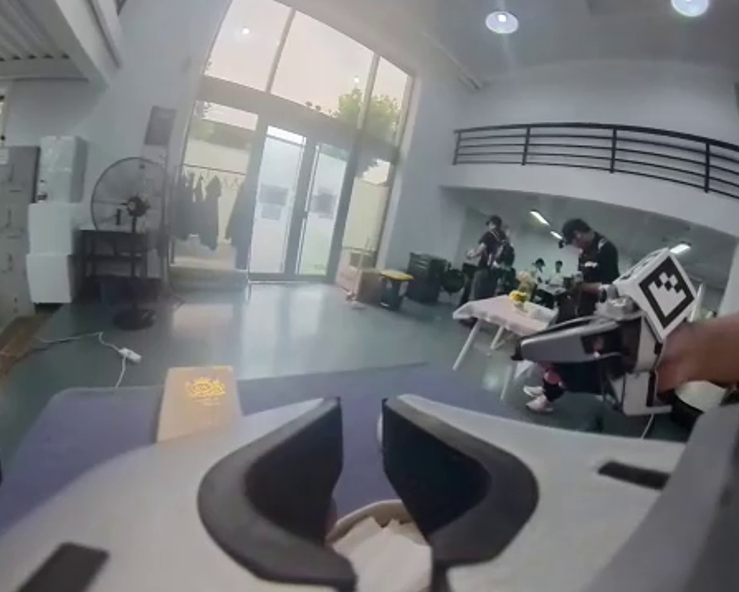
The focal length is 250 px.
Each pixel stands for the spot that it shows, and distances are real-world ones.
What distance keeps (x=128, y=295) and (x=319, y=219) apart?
3.002 m

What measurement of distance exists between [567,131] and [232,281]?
611.7 centimetres

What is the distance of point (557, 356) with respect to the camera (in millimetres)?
247

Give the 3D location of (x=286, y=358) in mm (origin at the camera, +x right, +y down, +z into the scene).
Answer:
(-734, 561, 2135)

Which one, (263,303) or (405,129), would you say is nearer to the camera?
(263,303)

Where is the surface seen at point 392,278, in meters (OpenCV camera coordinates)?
(0.361, -0.269, 3.846)

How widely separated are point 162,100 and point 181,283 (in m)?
2.285

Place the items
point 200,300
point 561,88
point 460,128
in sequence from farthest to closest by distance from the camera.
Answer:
point 460,128 → point 561,88 → point 200,300

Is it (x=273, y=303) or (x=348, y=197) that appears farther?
(x=348, y=197)

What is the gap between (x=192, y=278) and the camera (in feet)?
9.370

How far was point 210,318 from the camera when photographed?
2.354 metres

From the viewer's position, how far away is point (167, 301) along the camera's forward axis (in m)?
2.362

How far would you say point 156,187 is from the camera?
1933 mm

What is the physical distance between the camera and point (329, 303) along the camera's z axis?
12.084ft

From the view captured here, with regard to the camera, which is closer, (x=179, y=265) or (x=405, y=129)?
(x=179, y=265)

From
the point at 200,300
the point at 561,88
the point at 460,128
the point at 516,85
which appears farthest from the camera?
the point at 460,128

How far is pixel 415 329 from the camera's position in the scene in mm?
3486

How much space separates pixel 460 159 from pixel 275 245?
4350mm

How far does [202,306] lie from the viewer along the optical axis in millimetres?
2524

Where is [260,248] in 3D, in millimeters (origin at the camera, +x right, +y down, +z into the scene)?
(-1692, -721, 3609)

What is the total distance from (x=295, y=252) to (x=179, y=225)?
73.59 inches

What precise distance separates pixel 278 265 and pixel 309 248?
0.620 m

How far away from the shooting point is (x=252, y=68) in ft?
7.969
